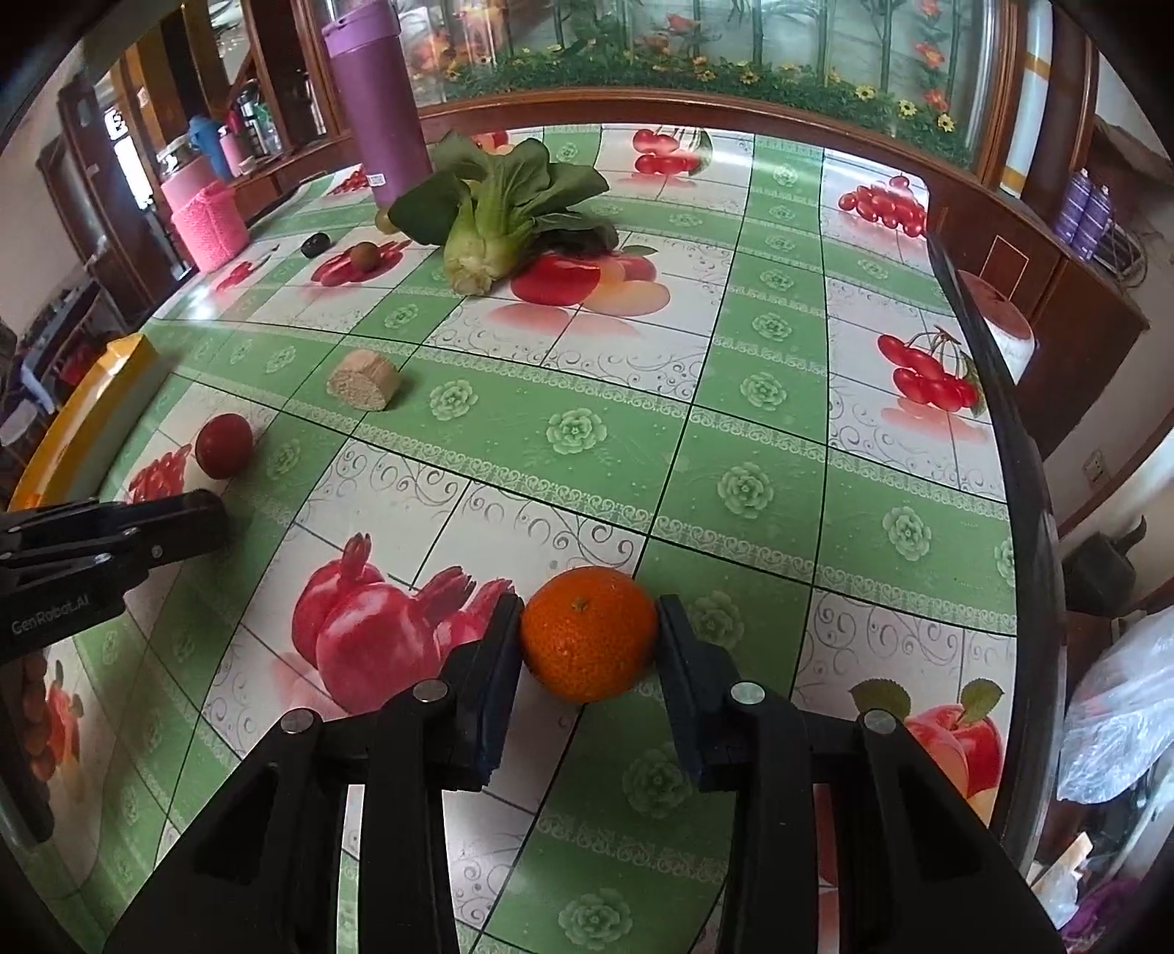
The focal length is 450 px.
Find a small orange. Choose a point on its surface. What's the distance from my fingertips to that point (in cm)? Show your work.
Where the fingertips would meet: pixel (586, 614), depth ≈ 12.9 cm
Small orange: pixel (588, 627), depth ≈ 10.1 cm
Ahead = object depth - fingertip depth = 10.1 - 12.9 = -2.8 cm
Right of the fingertips ≈ 0.0 cm
Down from the fingertips ≈ -0.5 cm
Total distance = sqrt(ahead^2 + right^2 + down^2) = sqrt((-2.8)^2 + 0.0^2 + (-0.5)^2) = 2.8 cm
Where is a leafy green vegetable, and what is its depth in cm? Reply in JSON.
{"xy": [495, 210], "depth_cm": 21.1}
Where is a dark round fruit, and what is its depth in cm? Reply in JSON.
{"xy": [320, 240], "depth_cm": 29.3}
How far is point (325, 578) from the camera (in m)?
0.15
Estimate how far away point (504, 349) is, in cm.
20.1
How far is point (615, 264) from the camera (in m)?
0.24
